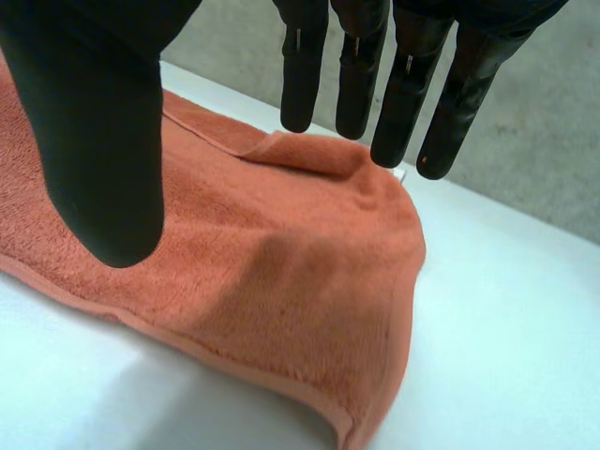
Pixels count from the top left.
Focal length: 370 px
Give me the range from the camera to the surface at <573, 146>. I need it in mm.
557
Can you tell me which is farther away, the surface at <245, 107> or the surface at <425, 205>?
surface at <245, 107>
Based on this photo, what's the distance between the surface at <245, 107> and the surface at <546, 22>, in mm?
468
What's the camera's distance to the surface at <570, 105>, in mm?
541
